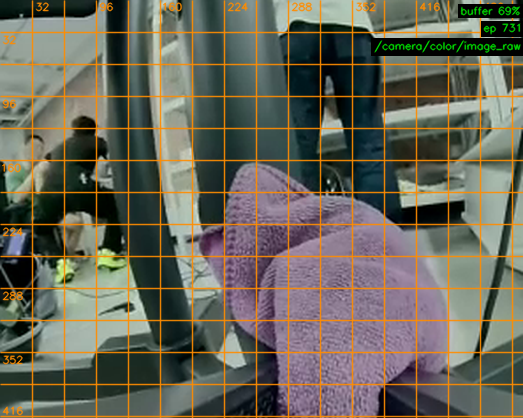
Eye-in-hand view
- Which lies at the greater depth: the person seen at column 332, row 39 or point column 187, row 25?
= person seen at column 332, row 39
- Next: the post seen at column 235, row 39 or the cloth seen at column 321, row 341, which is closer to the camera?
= cloth
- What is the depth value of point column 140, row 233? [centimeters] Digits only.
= 27.0
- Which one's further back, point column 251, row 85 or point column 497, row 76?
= point column 497, row 76
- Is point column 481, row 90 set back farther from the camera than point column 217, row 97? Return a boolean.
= true
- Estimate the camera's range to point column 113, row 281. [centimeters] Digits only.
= 142.5
